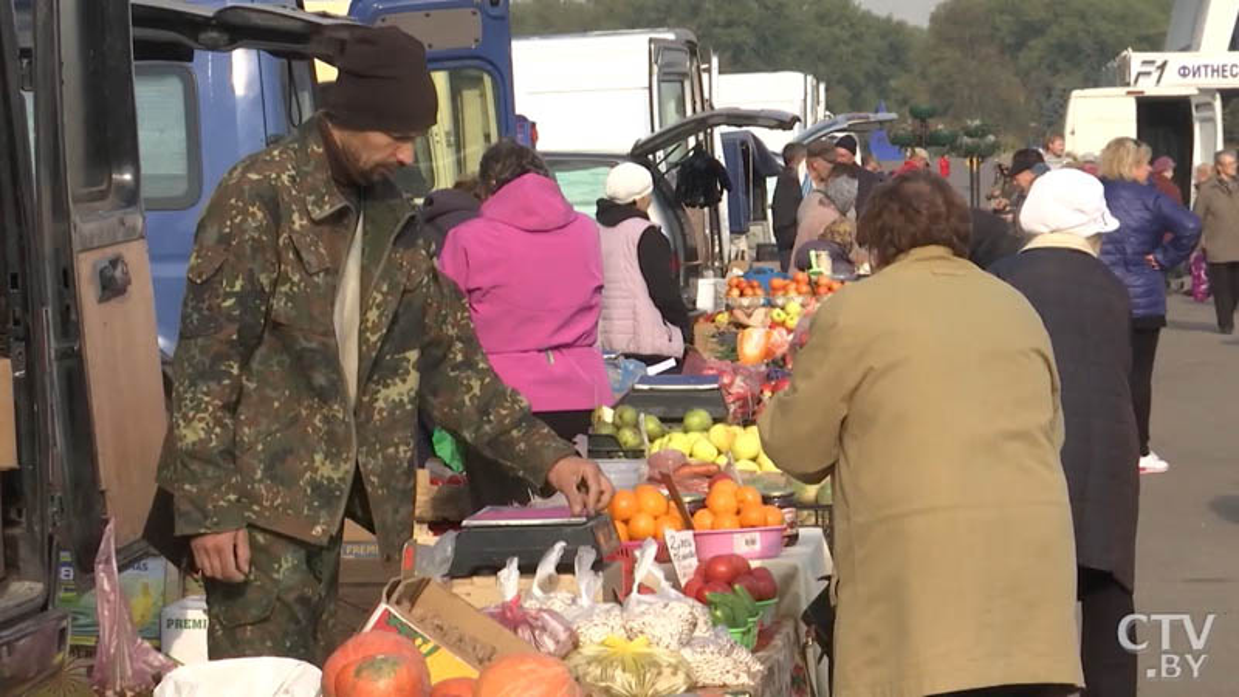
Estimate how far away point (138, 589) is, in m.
6.104
